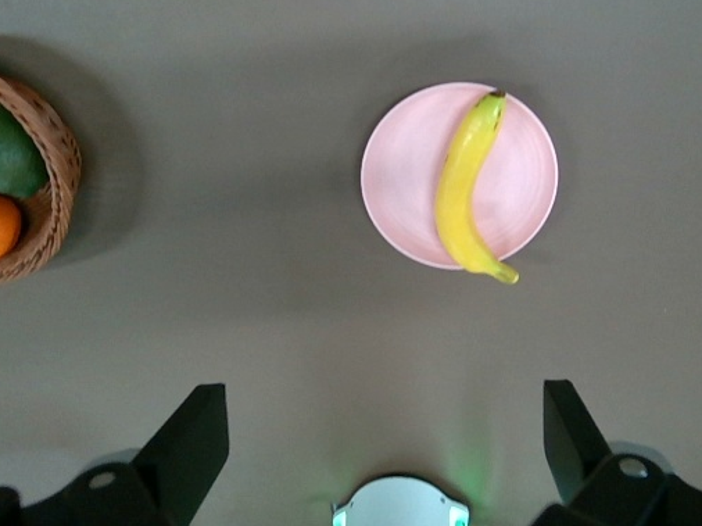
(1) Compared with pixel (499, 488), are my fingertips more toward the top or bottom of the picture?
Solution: Top
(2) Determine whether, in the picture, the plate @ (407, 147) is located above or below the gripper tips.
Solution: Above
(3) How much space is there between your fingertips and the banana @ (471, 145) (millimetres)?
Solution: About 372mm
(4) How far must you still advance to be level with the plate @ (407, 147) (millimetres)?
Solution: About 397mm
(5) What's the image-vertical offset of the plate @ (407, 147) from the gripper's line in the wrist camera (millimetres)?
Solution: Up by 63mm
